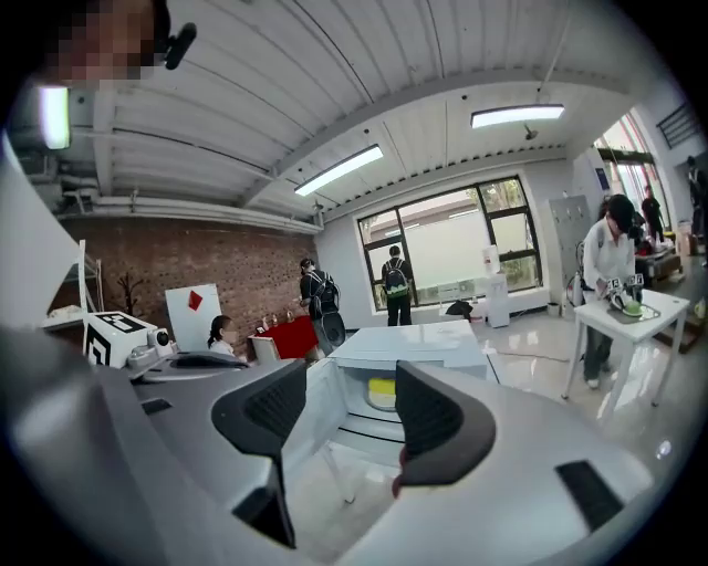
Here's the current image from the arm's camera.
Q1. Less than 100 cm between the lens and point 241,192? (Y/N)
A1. N

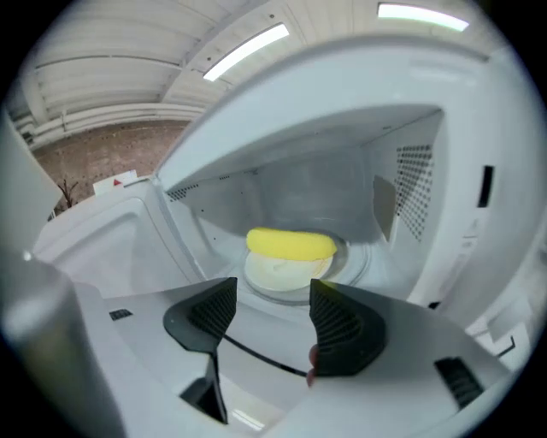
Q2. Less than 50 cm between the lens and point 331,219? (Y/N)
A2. Y

